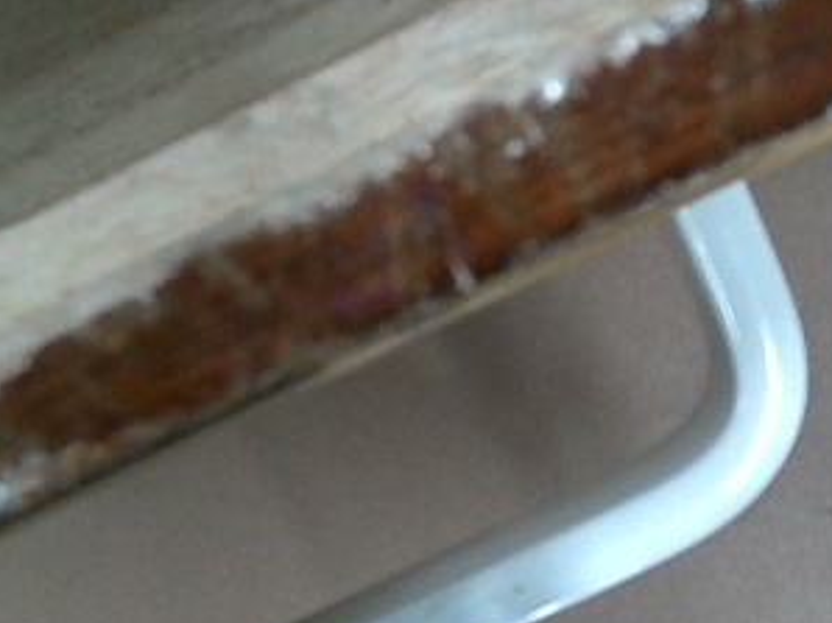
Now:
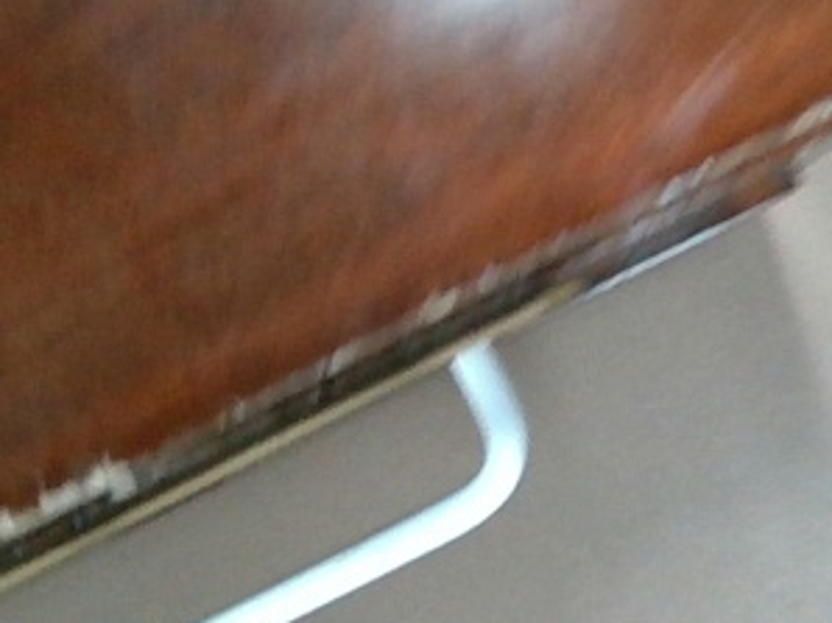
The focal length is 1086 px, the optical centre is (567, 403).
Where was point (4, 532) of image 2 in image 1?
moved
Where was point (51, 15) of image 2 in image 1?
out of view
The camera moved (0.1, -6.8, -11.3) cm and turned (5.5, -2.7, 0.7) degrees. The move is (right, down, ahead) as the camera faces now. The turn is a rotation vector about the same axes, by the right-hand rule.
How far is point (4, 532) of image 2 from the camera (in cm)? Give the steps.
Match in image 1: it moved, so can't triangulate
Estimated depth ≈ 15.2 cm
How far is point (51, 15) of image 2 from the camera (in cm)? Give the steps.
Match in image 1: out of view, so can't triangulate
Estimated depth ≈ 14.6 cm
